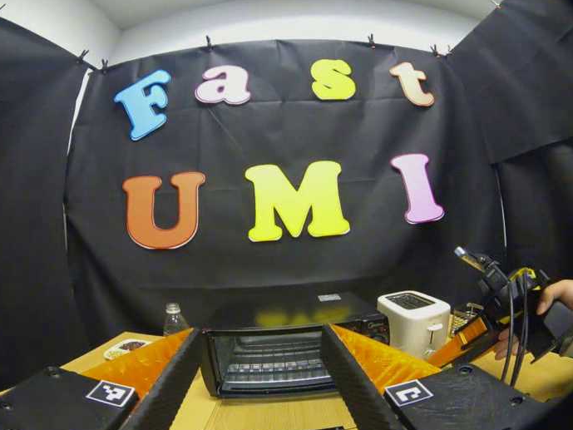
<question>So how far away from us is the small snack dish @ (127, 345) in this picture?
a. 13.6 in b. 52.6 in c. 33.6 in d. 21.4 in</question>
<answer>d</answer>
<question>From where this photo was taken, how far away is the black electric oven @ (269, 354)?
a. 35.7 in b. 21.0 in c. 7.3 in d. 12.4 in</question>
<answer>b</answer>
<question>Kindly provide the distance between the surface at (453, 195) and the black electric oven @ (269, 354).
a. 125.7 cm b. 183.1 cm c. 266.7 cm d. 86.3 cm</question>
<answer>d</answer>
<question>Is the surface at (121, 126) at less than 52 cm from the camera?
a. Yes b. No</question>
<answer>b</answer>
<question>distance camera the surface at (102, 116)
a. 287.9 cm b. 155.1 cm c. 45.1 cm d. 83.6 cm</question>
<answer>d</answer>
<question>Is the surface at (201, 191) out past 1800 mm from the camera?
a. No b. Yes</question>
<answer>a</answer>
